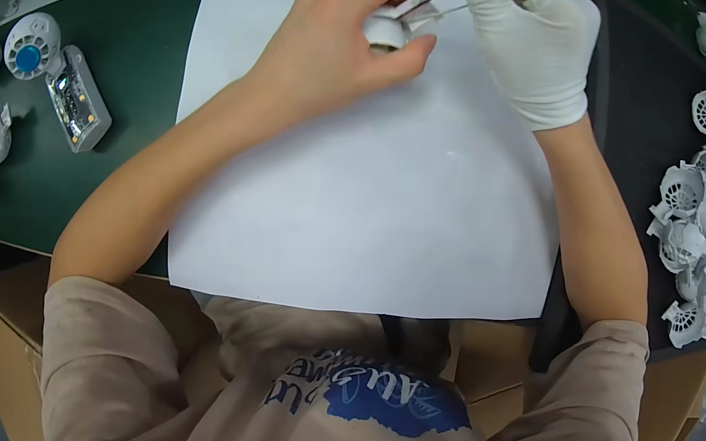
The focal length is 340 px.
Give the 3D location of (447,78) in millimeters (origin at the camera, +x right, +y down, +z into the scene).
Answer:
(77, -117, 257)

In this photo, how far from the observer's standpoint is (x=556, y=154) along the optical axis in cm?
20.1

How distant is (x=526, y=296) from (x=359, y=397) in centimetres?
18.8

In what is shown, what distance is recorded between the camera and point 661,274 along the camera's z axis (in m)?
0.294

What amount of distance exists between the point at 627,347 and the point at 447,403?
160 millimetres

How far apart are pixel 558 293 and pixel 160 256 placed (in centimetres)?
39.2

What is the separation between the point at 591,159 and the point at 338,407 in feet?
0.830

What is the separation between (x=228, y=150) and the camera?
0.659 ft

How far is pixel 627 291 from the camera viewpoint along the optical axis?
0.216 m

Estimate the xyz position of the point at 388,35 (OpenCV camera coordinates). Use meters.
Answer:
(0.021, -0.115, 0.190)

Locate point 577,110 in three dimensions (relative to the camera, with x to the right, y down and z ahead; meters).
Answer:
(0.143, -0.071, 0.177)

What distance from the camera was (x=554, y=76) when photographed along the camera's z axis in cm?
15.8

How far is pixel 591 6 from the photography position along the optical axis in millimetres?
127

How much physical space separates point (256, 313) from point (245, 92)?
13.52 inches

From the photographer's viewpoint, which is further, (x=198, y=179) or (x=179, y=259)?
(x=179, y=259)

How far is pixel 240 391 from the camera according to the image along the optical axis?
0.829 feet

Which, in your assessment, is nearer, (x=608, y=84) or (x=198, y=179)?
(x=198, y=179)

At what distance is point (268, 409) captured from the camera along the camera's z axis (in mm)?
235

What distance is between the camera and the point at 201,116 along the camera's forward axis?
0.646 ft

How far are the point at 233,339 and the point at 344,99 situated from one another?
39.2 cm
